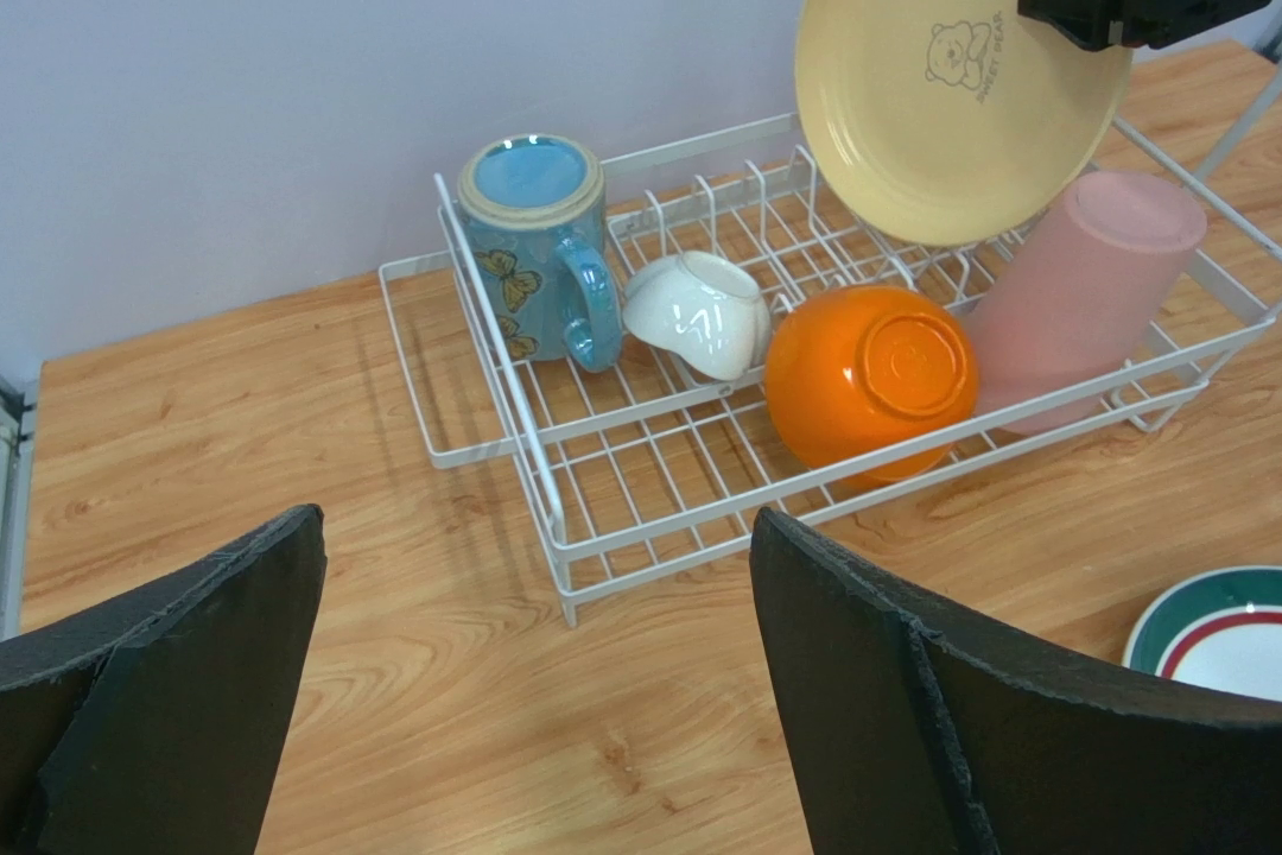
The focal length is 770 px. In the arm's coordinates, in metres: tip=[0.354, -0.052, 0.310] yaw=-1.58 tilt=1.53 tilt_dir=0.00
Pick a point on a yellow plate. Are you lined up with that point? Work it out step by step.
Yellow plate: pixel (959, 105)
Going straight down, the gripper lands at: (596, 832)
Gap right in the picture ~ 0.224 m
Gap up in the picture ~ 0.338 m
Picture right, in the arm's axes = (cos(yaw), sin(yaw)) = (cos(-1.58), sin(-1.58)) = (-0.009, -1.000)
Picture up, in the arm's axes = (-sin(yaw), cos(yaw)) = (1.000, -0.009)
Move = gap right * picture right + gap up * picture up = 0.224 * (-0.009, -1.000) + 0.338 * (1.000, -0.009) = (0.336, -0.227) m
Goal = tip + move = (0.354, -0.052) + (0.336, -0.227) = (0.690, -0.279) m
Length of the move = sqrt(0.336**2 + (-0.227)**2) = 0.405 m
Lined up (within 0.02 m)? 0.405 >= 0.02, so no
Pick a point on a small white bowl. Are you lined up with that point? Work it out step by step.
Small white bowl: pixel (696, 304)
Going straight down, the gripper lands at: (596, 832)
Gap right in the picture ~ 0.070 m
Gap up in the picture ~ 0.253 m
Picture right, in the arm's axes = (cos(yaw), sin(yaw)) = (cos(-1.58), sin(-1.58)) = (-0.009, -1.000)
Picture up, in the arm's axes = (-sin(yaw), cos(yaw)) = (1.000, -0.009)
Move = gap right * picture right + gap up * picture up = 0.070 * (-0.009, -1.000) + 0.253 * (1.000, -0.009) = (0.252, -0.072) m
Goal = tip + move = (0.354, -0.052) + (0.252, -0.072) = (0.606, -0.124) m
Length of the move = sqrt(0.252**2 + (-0.072)**2) = 0.262 m
Lined up (within 0.02 m)? 0.262 >= 0.02, so no
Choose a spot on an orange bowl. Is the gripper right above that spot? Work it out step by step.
Orange bowl: pixel (869, 381)
Going straight down, the gripper lands at: (596, 832)
Gap right in the picture ~ 0.148 m
Gap up in the picture ~ 0.183 m
Picture right, in the arm's axes = (cos(yaw), sin(yaw)) = (cos(-1.58), sin(-1.58)) = (-0.009, -1.000)
Picture up, in the arm's axes = (-sin(yaw), cos(yaw)) = (1.000, -0.009)
Move = gap right * picture right + gap up * picture up = 0.148 * (-0.009, -1.000) + 0.183 * (1.000, -0.009) = (0.182, -0.150) m
Goal = tip + move = (0.354, -0.052) + (0.182, -0.150) = (0.536, -0.202) m
Length of the move = sqrt(0.182**2 + (-0.150)**2) = 0.236 m
Lined up (within 0.02 m)? 0.236 >= 0.02, so no
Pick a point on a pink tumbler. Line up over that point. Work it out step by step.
Pink tumbler: pixel (1065, 312)
Going straight down, the gripper lands at: (596, 832)
Gap right in the picture ~ 0.248 m
Gap up in the picture ~ 0.209 m
Picture right, in the arm's axes = (cos(yaw), sin(yaw)) = (cos(-1.58), sin(-1.58)) = (-0.009, -1.000)
Picture up, in the arm's axes = (-sin(yaw), cos(yaw)) = (1.000, -0.009)
Move = gap right * picture right + gap up * picture up = 0.248 * (-0.009, -1.000) + 0.209 * (1.000, -0.009) = (0.207, -0.250) m
Goal = tip + move = (0.354, -0.052) + (0.207, -0.250) = (0.561, -0.302) m
Length of the move = sqrt(0.207**2 + (-0.250)**2) = 0.325 m
Already lined up (within 0.02 m)? 0.325 >= 0.02, so no
